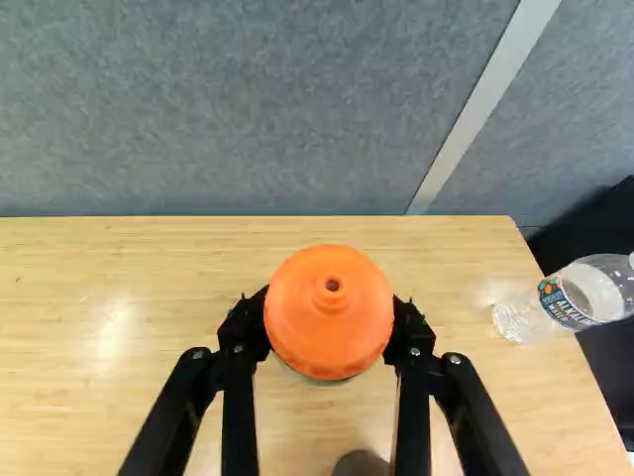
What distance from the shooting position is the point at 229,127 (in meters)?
0.306

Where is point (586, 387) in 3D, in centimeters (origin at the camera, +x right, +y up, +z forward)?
(35.5, -18.9, 30.8)

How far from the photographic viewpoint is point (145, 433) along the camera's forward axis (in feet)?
0.278

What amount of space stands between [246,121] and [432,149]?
26.5 centimetres

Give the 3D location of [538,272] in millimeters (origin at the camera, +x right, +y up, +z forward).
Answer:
(359, -40, 394)

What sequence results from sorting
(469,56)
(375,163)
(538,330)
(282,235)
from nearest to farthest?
(469,56)
(538,330)
(375,163)
(282,235)

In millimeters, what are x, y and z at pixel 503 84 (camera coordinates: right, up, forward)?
(212, 194, 275)

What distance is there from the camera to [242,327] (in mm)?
125

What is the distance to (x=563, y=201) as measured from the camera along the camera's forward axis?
0.465 metres

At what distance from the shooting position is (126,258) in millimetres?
360

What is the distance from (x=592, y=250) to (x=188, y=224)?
29.99 inches

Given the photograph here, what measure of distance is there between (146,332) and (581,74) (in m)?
0.629

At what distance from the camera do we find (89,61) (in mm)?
233

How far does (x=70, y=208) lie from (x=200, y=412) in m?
0.510

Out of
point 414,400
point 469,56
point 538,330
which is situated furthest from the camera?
point 538,330

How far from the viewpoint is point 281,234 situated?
401mm

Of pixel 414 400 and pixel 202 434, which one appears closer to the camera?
pixel 414 400

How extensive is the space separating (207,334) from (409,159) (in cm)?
38.4

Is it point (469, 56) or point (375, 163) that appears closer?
point (469, 56)

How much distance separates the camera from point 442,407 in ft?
0.381

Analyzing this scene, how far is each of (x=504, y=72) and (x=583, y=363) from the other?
15.82 inches

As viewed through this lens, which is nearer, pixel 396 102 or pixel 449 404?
pixel 449 404

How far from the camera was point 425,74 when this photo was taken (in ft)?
0.870
